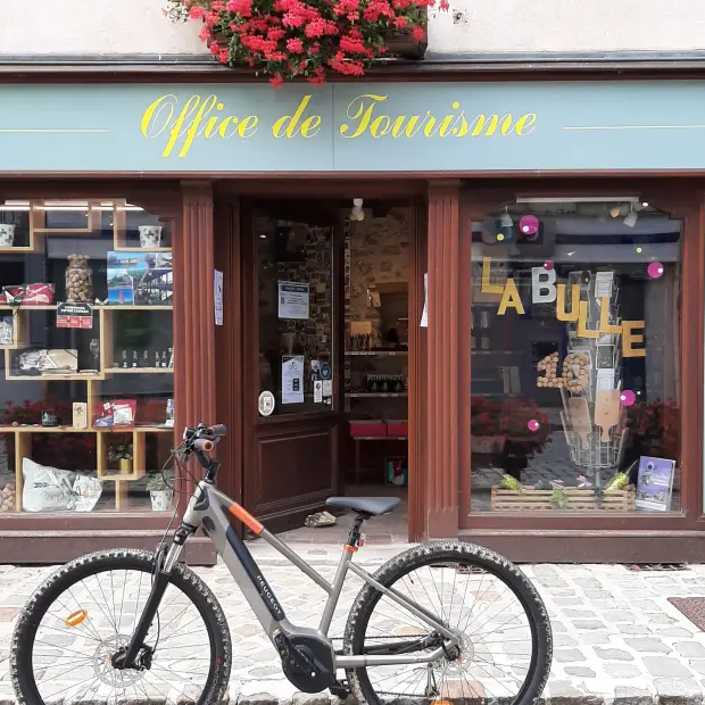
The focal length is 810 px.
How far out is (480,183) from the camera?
5987 mm

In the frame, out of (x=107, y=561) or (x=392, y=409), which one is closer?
(x=107, y=561)

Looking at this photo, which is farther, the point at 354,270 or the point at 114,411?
the point at 354,270

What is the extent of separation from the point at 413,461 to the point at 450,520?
61 centimetres

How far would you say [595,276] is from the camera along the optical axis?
6325 millimetres

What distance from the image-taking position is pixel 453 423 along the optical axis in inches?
237

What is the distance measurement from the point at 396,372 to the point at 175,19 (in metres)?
4.99

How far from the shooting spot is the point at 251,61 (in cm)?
551

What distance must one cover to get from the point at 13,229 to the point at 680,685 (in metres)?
5.36

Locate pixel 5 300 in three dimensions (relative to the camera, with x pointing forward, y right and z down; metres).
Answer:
(6.18, -2.68, -0.40)

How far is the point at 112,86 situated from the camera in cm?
574

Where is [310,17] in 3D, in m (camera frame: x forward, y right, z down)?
(5.31, -0.27, -2.19)

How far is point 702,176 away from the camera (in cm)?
586

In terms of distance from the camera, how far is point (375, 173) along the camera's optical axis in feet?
19.2

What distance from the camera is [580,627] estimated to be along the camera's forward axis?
15.3ft

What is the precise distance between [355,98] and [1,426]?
3661mm

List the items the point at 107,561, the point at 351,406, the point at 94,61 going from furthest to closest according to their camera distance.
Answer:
1. the point at 351,406
2. the point at 94,61
3. the point at 107,561

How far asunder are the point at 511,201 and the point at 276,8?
2156mm

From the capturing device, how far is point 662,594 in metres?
5.28

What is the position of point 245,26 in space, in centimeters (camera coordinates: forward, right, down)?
(536, -71, -216)

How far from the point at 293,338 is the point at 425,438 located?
5.23 feet

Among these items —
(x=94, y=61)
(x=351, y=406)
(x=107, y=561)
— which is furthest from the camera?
(x=351, y=406)

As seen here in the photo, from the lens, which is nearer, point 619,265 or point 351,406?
point 619,265
